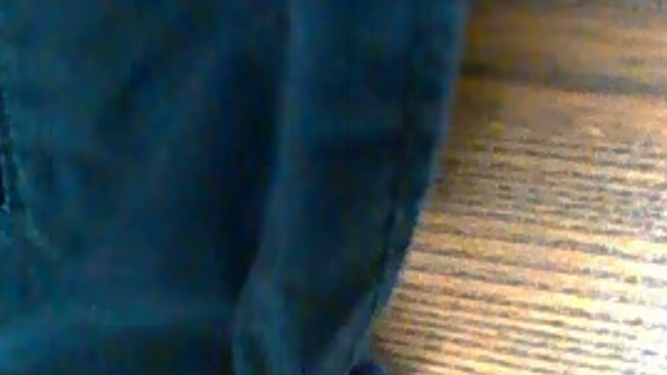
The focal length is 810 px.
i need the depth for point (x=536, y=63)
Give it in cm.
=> 10.2 centimeters
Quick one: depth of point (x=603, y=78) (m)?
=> 0.100 meters
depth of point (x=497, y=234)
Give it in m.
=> 0.111 meters
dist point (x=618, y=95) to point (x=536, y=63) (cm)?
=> 1.0 centimeters
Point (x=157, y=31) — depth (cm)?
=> 12.2 centimeters
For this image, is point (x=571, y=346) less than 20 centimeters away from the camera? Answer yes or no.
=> yes
